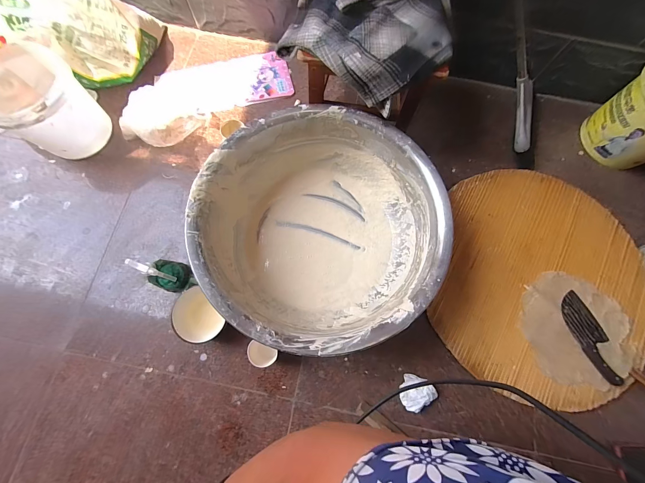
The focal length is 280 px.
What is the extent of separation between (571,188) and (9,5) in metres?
1.647

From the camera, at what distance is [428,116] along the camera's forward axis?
0.904 meters

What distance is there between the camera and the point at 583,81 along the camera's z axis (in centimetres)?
94.6

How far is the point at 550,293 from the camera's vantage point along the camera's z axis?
2.599 ft

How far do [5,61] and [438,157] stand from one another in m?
1.251

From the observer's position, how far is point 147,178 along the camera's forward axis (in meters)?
0.886

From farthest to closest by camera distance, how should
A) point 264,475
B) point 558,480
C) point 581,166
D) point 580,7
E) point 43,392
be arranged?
1. point 581,166
2. point 580,7
3. point 43,392
4. point 264,475
5. point 558,480

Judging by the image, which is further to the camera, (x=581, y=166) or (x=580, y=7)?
(x=581, y=166)

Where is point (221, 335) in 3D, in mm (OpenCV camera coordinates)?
(-276, 258, 759)

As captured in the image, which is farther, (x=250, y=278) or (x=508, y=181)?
(x=508, y=181)

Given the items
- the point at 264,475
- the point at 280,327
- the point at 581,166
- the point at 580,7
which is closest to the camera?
the point at 264,475

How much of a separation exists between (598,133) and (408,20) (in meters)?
0.785

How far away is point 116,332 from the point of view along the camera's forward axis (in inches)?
30.33

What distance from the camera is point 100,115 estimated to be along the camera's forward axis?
0.866 meters

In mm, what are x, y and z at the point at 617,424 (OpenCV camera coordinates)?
(778, 485, 736)

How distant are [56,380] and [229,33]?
123.7cm

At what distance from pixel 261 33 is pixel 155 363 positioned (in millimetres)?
1136

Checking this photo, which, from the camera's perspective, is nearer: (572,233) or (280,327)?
(280,327)

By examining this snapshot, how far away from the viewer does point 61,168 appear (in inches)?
34.46

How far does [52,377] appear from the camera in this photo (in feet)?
2.364

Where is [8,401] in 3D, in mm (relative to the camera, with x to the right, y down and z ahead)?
(-788, 401, 698)

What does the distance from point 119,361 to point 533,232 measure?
1241mm

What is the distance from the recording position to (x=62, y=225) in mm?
835
